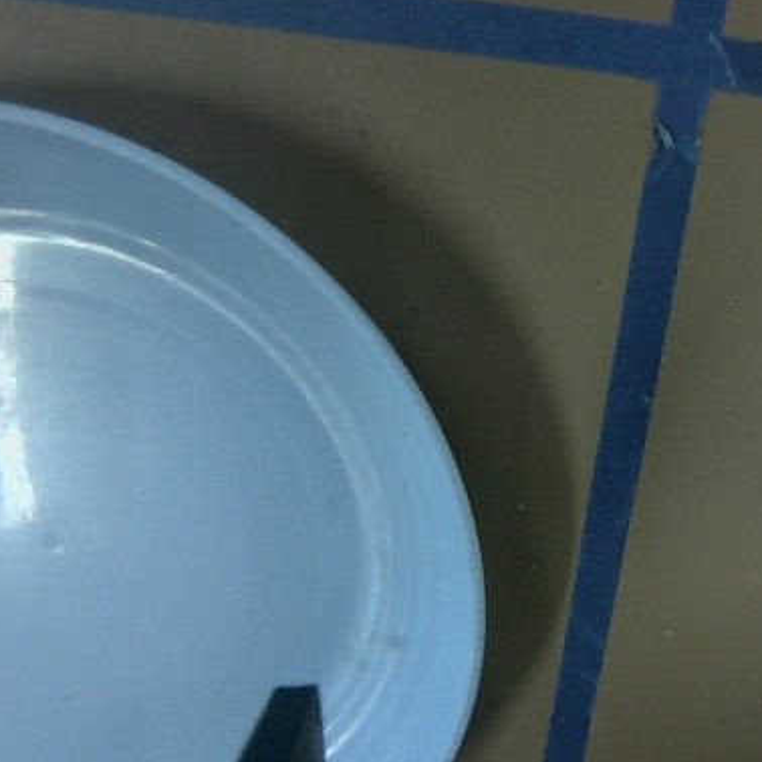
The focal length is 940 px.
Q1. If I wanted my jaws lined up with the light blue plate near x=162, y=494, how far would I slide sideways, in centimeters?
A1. The left-right offset of the light blue plate near x=162, y=494 with respect to the end effector is 9 cm to the left.

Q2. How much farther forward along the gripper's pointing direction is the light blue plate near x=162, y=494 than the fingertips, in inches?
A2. The along-axis distance from the fingertips to the light blue plate near x=162, y=494 works out to 2 in.

